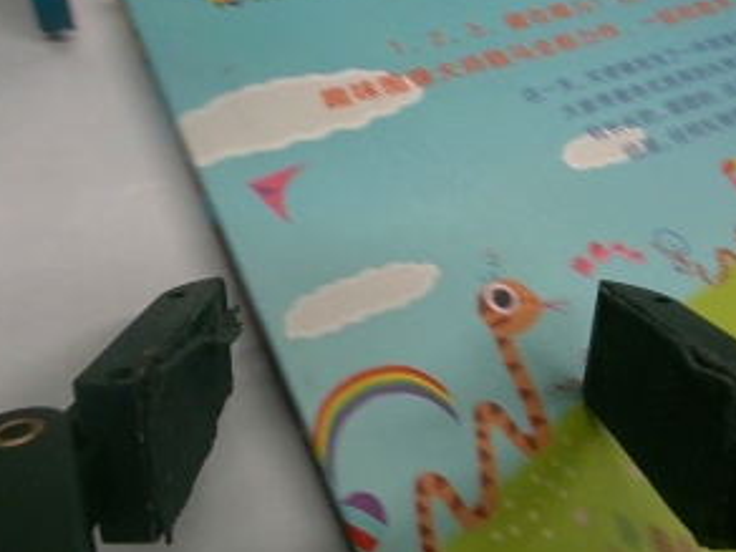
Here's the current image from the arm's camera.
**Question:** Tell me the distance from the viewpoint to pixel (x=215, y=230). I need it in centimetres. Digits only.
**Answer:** 11.6

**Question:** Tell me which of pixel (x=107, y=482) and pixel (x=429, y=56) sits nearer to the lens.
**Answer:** pixel (x=107, y=482)

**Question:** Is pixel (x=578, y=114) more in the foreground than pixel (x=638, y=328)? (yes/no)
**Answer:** No

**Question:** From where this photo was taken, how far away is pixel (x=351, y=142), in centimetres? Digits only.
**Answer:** 11.3

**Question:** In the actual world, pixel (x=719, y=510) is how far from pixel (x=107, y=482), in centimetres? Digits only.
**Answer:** 7.2

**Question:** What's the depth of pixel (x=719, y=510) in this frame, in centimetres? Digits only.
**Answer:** 6.5

